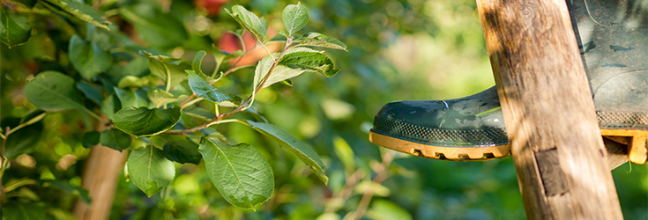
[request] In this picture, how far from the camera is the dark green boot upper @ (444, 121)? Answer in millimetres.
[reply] 528 millimetres
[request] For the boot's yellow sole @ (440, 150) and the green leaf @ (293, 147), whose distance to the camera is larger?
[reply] The boot's yellow sole
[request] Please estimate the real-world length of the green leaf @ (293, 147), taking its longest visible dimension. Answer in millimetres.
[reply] 86 millimetres
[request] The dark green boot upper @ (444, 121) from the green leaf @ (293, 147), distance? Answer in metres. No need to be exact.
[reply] 0.21 metres
